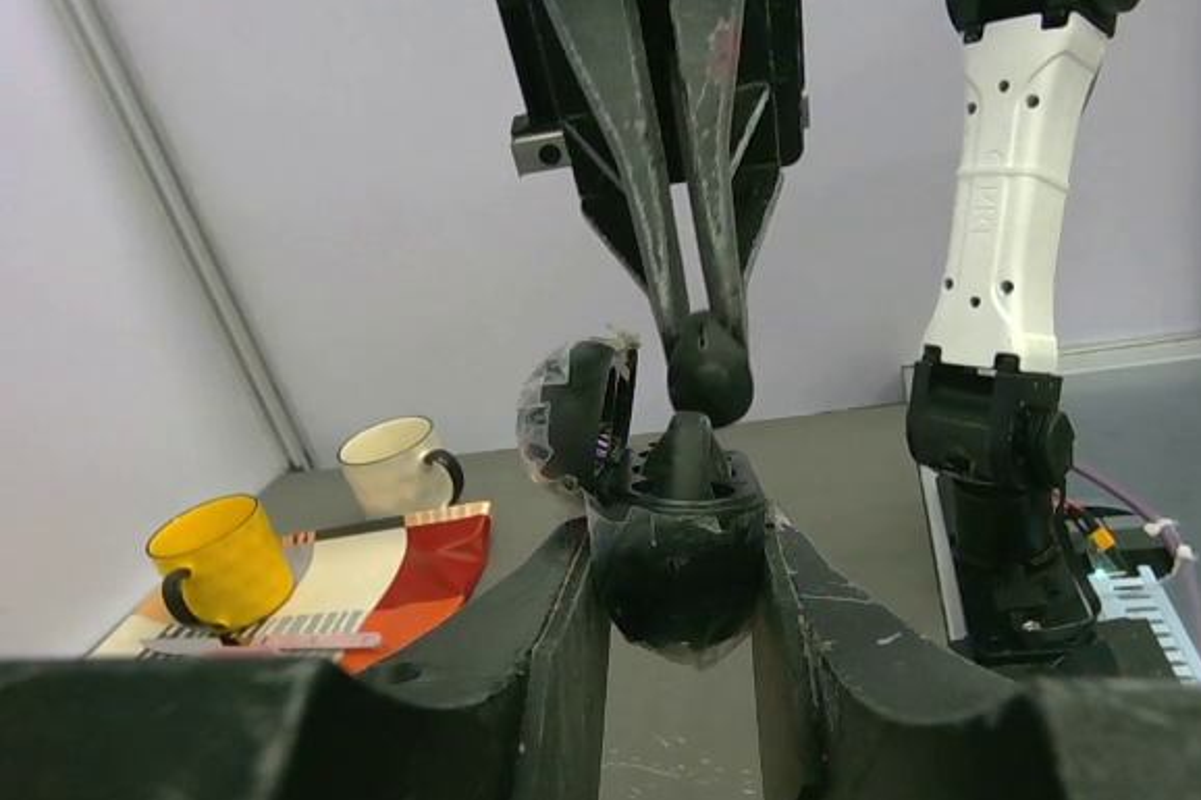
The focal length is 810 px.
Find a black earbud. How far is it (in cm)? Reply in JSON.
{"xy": [709, 366], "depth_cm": 14.9}
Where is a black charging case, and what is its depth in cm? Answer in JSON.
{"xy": [676, 566], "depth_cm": 10.5}
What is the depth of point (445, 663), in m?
0.077
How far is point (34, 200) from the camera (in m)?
0.725
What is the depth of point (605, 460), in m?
0.119
